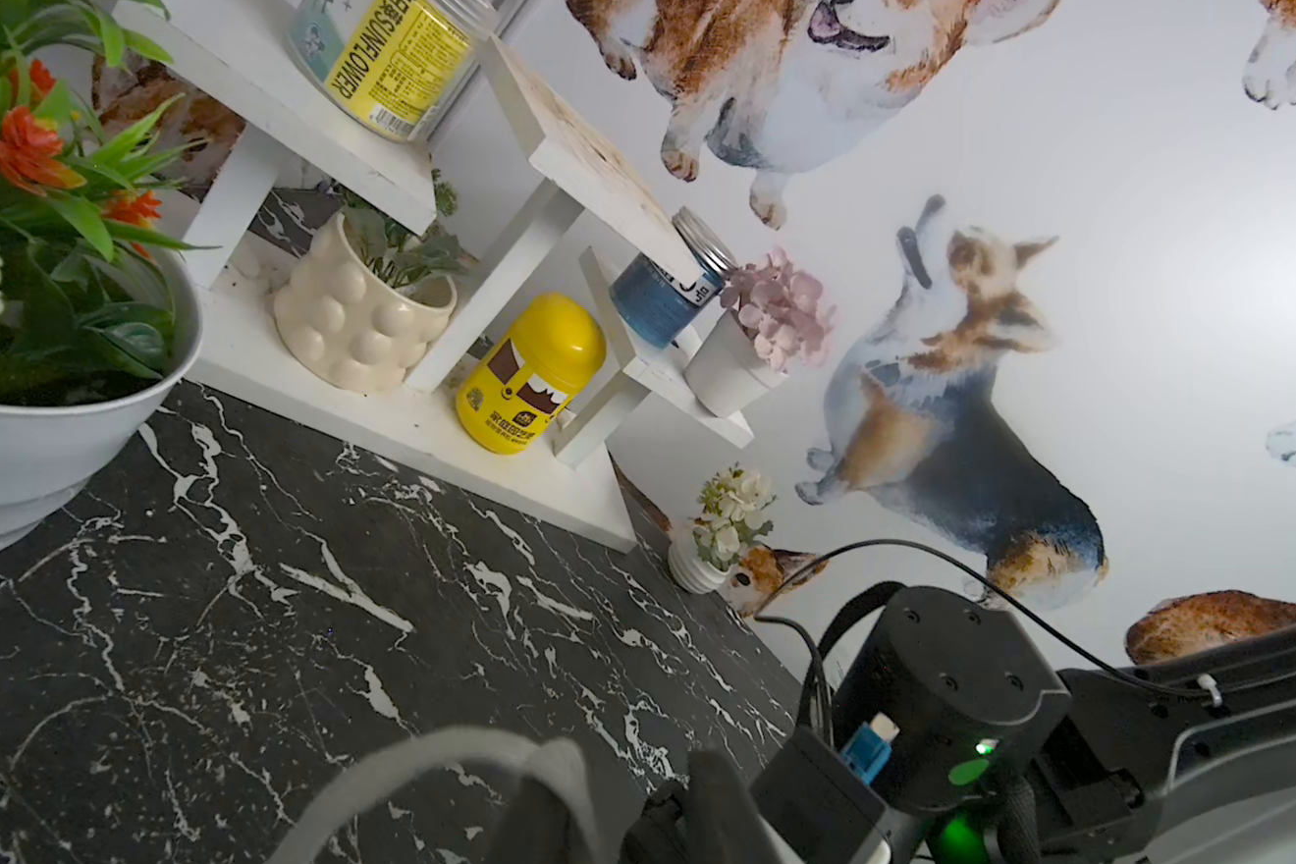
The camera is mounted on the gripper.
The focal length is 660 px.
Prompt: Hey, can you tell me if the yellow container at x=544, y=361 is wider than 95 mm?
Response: no

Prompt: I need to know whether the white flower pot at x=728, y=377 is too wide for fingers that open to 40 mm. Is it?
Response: yes

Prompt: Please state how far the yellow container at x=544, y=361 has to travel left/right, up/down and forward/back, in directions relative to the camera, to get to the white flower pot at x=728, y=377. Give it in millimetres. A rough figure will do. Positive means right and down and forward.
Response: [+138, +11, +7]

